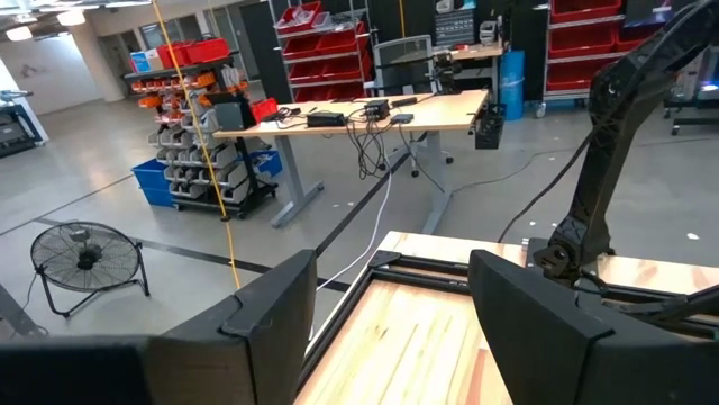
For this image, determine the depth of the spot at pixel (65, 297). [cm] Round it. Write numbers in words.
two hundred forty-one centimetres
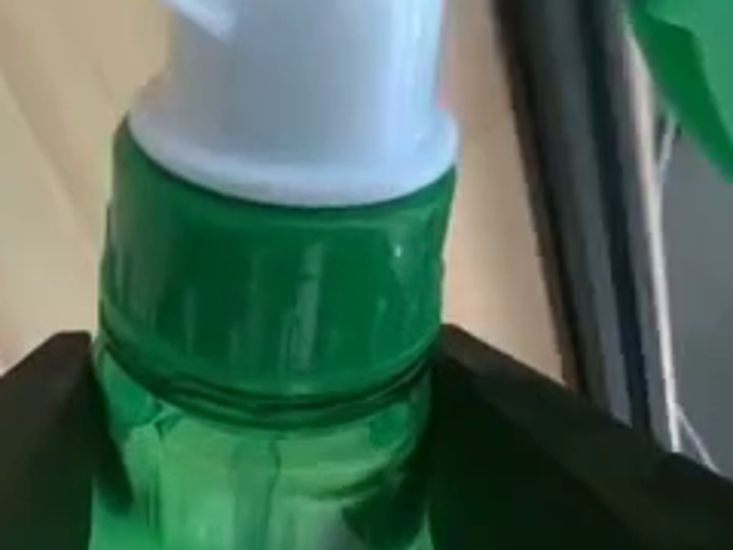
For this image, determine the depth of the spot at pixel (68, 481). [cm] Round it. Write numbers in words.
eight centimetres
